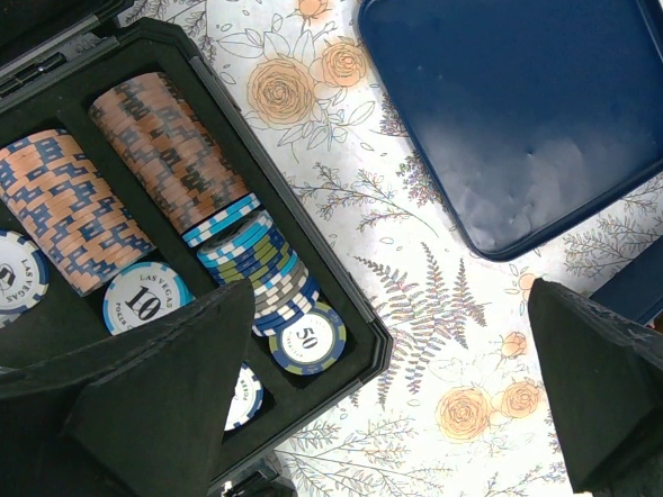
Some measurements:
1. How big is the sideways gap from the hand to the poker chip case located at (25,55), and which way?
6.5 inches left
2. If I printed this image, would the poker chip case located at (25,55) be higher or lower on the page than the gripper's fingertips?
higher
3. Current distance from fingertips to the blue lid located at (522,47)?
8.9 inches
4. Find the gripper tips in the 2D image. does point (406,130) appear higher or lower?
higher
